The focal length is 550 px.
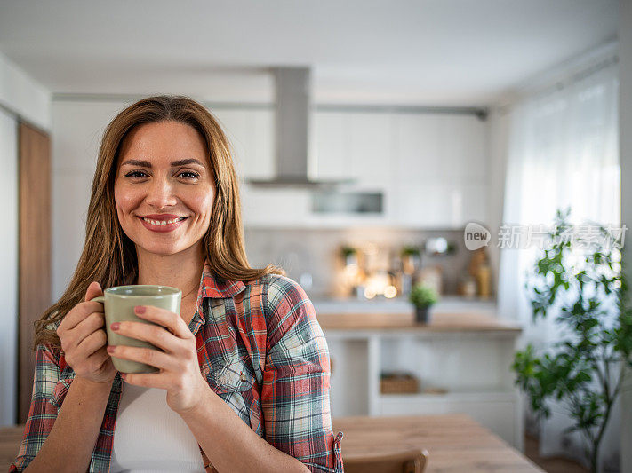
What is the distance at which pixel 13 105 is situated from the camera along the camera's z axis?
3839 mm

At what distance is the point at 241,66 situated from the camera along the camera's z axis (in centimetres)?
384

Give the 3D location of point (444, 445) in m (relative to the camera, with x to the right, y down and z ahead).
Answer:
(0.40, 0.65, 1.70)

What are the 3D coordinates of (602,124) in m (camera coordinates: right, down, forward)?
(1.74, -0.68, 3.37)

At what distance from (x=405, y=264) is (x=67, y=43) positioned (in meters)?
3.48

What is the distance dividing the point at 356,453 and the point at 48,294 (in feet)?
12.3

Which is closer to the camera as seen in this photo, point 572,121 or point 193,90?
point 572,121

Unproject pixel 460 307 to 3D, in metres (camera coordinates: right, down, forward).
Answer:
(1.31, 0.64, 4.97)

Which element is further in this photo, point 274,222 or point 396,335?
point 274,222

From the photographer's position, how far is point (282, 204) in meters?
4.95

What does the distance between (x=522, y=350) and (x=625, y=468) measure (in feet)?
3.33

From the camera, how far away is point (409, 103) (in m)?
5.04

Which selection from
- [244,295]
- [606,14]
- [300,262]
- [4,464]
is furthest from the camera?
[300,262]

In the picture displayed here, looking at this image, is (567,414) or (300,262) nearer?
(567,414)

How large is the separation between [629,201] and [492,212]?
266cm

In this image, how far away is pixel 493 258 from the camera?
5161 mm

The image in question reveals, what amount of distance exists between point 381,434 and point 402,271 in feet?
11.9

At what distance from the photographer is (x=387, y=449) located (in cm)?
168

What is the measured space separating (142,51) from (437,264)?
3401 mm

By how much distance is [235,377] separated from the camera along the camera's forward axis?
0.86 meters

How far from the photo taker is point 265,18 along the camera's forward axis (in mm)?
2954

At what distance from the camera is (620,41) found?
8.39 feet

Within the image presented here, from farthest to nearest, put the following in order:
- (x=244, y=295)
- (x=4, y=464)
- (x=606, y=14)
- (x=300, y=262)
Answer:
(x=300, y=262) → (x=606, y=14) → (x=4, y=464) → (x=244, y=295)
